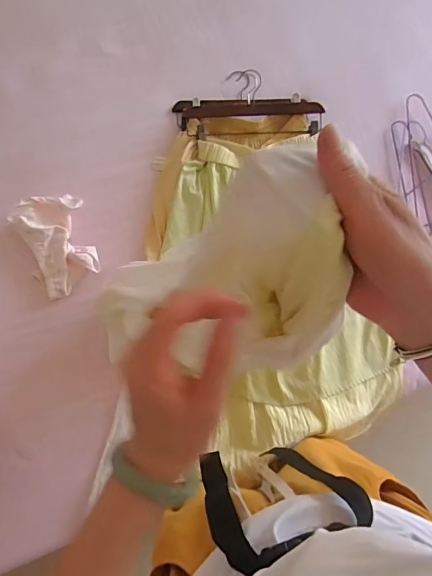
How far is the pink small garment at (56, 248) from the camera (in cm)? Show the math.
Endpoints: (22, 199), (69, 295)
Real span ~ 22.1 cm
Span in pixels = sqrt((69 - 22)**2 + (295 - 199)**2) = 107 px
Focal length ~ 420 px
Distance from the camera = focal length * real span / span in pixels = 420 * 22.1 / 107 = 86.7 cm
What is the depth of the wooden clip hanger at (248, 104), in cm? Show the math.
Endpoints: (171, 111), (323, 106)
Real span ~ 34.2 cm
Span in pixels = sqrt((323 - 171)**2 + (111 - 106)**2) = 152 px
Distance from the camera = focal length * real span / span in pixels = 420 * 34.2 / 152 = 94.5 cm
